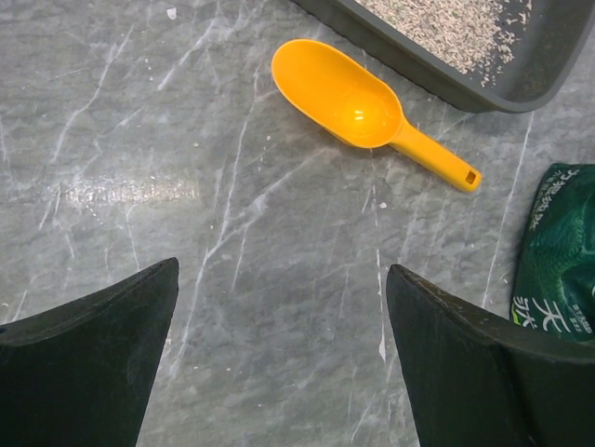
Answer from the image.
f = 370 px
> how far is the green glossy bag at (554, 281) off the gripper centerline, left or right? In m, please.
0.239 meters right
> Forward gap along the gripper's pointing direction between gripper tips and the green glossy bag? In m, please.
~0.091 meters
> Operator check: the orange scoop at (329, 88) left or right of TCP?
right
> At what distance from the camera does the orange scoop appear? In m, please.
~0.310 meters
